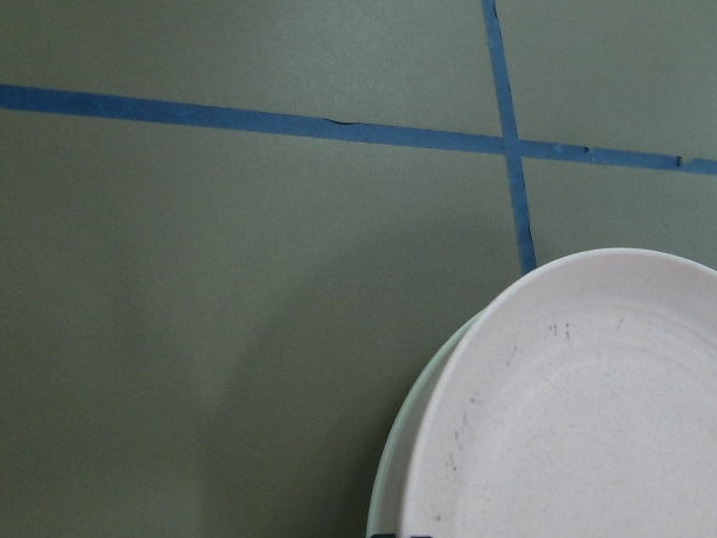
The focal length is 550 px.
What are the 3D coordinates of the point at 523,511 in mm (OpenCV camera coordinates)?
(64, 94, 210)

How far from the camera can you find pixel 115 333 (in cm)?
20.2

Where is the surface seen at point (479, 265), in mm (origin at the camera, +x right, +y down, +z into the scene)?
(59, -2, 265)

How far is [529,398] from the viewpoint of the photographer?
0.22 meters

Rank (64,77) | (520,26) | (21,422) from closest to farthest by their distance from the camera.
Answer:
(21,422) → (64,77) → (520,26)

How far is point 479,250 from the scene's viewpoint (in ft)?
0.88

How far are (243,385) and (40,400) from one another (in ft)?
0.23

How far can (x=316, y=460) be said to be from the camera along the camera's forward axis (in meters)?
0.22

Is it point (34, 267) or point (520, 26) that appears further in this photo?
point (520, 26)

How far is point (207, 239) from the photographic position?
0.726 ft

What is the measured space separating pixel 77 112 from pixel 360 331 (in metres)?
0.14

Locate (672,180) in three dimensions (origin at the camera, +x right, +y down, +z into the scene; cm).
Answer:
(18.8, -5.3, 32.6)

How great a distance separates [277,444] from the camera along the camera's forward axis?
213 mm

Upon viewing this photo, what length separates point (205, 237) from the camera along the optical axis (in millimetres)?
221

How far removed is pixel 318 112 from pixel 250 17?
0.173 ft

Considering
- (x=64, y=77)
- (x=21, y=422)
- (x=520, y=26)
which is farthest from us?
(x=520, y=26)

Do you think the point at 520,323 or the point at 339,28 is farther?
the point at 339,28

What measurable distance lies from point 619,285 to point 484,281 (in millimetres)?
60

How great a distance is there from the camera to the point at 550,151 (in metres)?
0.30

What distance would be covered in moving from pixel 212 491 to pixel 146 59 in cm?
17.5

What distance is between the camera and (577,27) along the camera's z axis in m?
0.32

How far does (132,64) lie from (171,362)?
124 mm

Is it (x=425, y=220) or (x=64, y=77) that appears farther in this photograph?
(x=425, y=220)
